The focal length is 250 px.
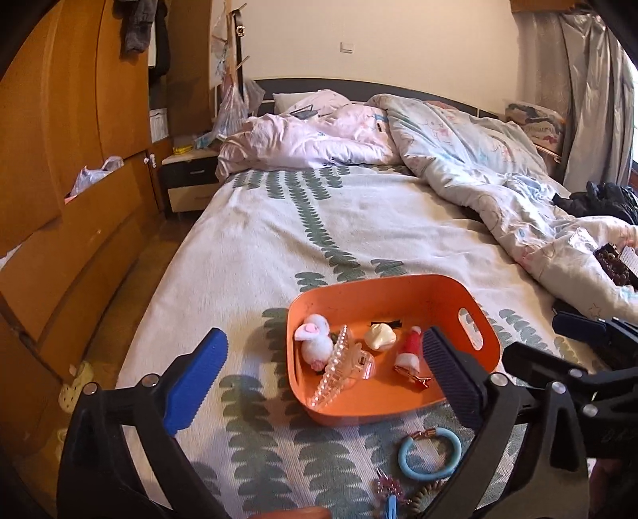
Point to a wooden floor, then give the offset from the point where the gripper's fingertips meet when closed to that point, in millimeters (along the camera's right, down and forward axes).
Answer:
(119,304), offset (-893, 160, 686)

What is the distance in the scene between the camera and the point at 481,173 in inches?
31.53

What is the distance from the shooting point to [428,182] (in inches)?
29.36

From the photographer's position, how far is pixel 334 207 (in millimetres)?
592

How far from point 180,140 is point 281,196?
1.361 m

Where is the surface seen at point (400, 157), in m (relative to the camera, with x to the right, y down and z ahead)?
(0.332, -0.423, 0.922)

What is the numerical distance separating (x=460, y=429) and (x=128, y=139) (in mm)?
1568

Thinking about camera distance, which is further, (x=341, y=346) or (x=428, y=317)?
(x=428, y=317)

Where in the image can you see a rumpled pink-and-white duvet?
[478,168]

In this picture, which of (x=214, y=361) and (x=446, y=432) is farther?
(x=446, y=432)

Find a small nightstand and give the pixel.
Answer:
(187,179)

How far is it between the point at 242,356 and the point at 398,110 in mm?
1181

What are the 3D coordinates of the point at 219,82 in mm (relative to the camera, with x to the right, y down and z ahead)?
(-683, -1208, 1253)

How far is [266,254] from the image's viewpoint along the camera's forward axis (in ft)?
1.367

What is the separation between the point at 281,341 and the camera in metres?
0.277

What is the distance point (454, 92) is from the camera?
134.7cm

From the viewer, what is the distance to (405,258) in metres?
0.409

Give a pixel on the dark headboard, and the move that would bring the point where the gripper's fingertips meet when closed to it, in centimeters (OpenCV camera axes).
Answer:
[343, 86], offset (15.1, -117.9, 119.6)

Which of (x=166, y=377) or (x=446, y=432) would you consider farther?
(x=446, y=432)

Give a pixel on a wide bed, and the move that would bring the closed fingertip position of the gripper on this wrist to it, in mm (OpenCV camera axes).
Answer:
(359, 224), offset (82, -111, 384)

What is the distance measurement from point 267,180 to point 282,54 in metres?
1.198

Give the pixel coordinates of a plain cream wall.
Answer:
[398,40]

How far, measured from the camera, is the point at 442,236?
1.554ft
